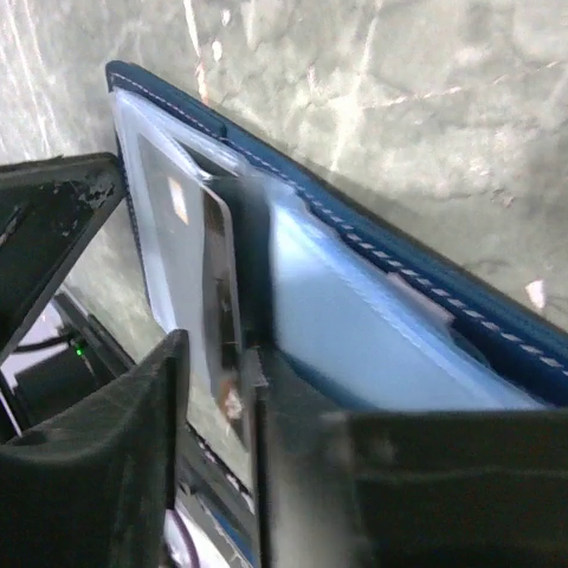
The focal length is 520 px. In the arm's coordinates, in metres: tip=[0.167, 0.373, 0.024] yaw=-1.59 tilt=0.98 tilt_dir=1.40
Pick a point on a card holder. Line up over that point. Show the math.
Card holder: pixel (555, 372)
Going straight down, the gripper lands at: (219, 345)
Offset right in the image ≈ 0.072 m
Offset up in the image ≈ 0.057 m (measured in the arm's xy plane; from this camera angle, the point appears below the landing spot)
Image right, in the arm's axes = (cos(yaw), sin(yaw)) = (cos(-1.59), sin(-1.59)) = (-0.019, -1.000)
Image up, in the arm's axes = (-sin(yaw), cos(yaw)) = (1.000, -0.019)
Move = offset right × image right + offset up × image up = 0.072 × (-0.019, -1.000) + 0.057 × (1.000, -0.019) = (0.056, -0.073) m
New position = tip + move = (0.167, 0.373) + (0.056, -0.073) = (0.223, 0.300) m
Length of the move = √(0.056² + (-0.073)²) = 0.092 m
Lined up before moving (within 0.02 m)? 0.092 ≥ 0.02, so no
